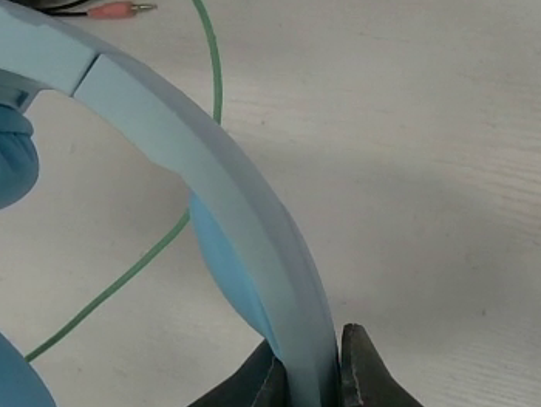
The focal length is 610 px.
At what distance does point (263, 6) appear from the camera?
0.36 m

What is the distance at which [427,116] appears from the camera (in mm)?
315

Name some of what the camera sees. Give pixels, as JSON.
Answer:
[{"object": "band", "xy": [207, 155]}]

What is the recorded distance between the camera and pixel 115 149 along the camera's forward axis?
0.42 metres

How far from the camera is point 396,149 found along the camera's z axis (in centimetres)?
32.3

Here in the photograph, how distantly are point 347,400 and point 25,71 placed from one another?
0.08m

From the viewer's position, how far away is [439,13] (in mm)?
313

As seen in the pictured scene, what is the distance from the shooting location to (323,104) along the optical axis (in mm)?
344

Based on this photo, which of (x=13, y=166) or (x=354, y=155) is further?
(x=354, y=155)

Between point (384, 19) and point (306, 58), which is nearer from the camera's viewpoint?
point (384, 19)

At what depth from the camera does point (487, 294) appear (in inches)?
11.70

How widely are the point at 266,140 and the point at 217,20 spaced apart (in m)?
0.08

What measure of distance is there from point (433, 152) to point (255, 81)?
11.5cm

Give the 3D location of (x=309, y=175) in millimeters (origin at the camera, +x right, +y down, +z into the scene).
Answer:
(23, -15, 347)

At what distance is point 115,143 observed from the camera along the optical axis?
0.42 m

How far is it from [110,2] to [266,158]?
15.2 centimetres

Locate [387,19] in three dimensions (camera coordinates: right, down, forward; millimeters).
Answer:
(62, -97, 327)

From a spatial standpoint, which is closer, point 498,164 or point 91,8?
point 498,164
